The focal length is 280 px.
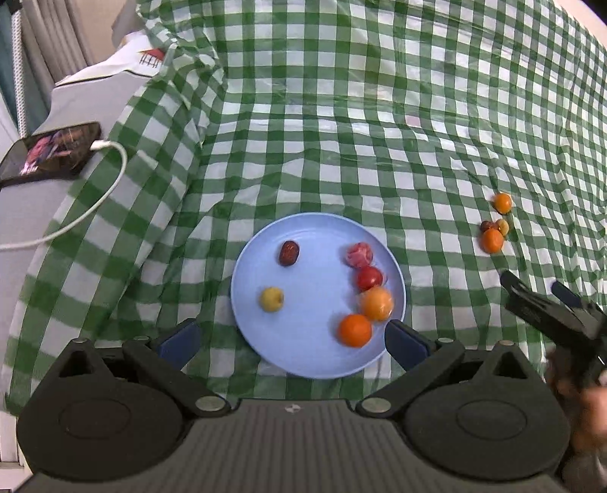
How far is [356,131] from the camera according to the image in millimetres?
465

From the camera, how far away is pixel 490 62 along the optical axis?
40.4 centimetres

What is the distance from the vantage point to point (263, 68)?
462mm

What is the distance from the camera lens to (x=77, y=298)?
19.3 cm

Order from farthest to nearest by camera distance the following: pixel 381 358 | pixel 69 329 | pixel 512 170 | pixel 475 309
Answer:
pixel 512 170 > pixel 475 309 > pixel 381 358 > pixel 69 329

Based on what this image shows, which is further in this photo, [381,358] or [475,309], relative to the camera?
[475,309]

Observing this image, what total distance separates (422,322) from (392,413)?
29.2cm

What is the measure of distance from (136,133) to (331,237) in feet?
0.928

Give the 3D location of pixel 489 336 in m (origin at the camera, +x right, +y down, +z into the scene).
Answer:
(0.258, 0.111, 0.297)

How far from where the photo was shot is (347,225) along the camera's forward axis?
13.80 inches

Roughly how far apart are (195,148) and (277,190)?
0.479 feet

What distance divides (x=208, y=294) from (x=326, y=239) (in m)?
0.159

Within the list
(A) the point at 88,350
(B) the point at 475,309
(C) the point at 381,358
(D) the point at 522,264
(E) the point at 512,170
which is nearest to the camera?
(A) the point at 88,350

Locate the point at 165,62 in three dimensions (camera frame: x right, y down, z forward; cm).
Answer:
(-17.3, -25.4, 28.3)

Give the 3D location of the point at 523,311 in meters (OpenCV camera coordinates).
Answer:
(0.225, 0.057, 0.205)

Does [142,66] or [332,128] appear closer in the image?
[142,66]

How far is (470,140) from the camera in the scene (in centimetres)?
48.2

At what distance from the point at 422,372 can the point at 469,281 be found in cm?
34.0

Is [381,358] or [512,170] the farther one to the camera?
[512,170]

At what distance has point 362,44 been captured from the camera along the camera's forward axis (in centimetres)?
41.9

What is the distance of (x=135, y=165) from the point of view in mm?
272

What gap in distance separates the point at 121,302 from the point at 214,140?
12.50 inches

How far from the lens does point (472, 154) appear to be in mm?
460
